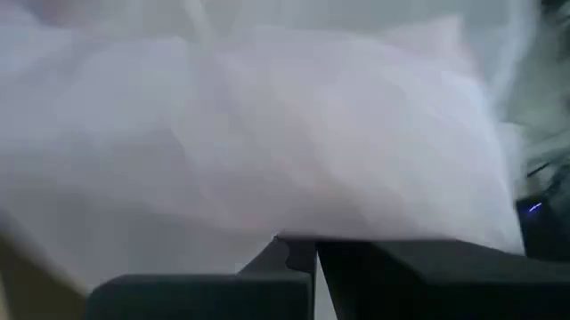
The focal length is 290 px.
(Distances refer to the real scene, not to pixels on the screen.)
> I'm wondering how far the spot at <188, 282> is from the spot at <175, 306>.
0.4cm
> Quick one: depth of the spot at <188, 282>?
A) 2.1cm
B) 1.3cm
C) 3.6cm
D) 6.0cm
C
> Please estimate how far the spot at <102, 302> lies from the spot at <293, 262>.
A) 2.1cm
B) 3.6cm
B
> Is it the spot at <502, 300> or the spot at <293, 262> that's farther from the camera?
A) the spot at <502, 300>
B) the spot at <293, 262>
B
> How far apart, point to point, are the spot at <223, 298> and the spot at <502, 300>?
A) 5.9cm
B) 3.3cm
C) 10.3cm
B
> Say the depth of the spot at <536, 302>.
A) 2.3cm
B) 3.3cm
B
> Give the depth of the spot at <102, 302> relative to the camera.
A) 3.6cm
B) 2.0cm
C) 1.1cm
A
